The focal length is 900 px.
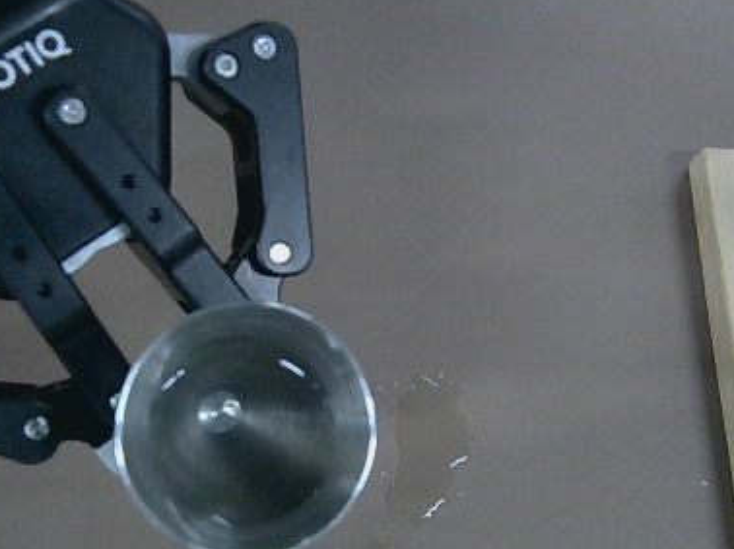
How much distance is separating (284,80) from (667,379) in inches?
9.80

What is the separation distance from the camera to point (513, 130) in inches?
16.89

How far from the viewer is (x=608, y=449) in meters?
0.38

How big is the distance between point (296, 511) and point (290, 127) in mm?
95

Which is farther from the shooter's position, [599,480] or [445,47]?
[445,47]

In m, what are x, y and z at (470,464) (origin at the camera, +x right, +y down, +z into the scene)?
(0.044, 0.080, 0.370)

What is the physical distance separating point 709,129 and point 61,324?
348mm

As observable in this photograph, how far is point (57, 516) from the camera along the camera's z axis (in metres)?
0.34

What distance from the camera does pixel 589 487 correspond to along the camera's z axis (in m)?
0.37

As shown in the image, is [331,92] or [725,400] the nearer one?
[725,400]

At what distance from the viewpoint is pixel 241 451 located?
7.14 inches

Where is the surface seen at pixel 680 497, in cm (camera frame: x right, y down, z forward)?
(13.4, 9.5, 37.5)

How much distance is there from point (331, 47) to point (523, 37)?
95mm

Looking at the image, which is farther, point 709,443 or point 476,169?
point 476,169

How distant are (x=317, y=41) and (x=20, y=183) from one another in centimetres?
25.6

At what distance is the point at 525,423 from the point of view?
1.244 feet

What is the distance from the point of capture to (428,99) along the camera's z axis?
43.0 cm

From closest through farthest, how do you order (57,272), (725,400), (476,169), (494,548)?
(57,272) < (494,548) < (725,400) < (476,169)

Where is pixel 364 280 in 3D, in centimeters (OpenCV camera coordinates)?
(-0.1, 0.3, 39.4)

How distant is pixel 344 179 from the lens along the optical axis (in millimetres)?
410

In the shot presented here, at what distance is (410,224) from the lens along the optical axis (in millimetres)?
406

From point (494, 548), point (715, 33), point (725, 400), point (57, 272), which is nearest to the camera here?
point (57, 272)

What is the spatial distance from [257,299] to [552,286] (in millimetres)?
213
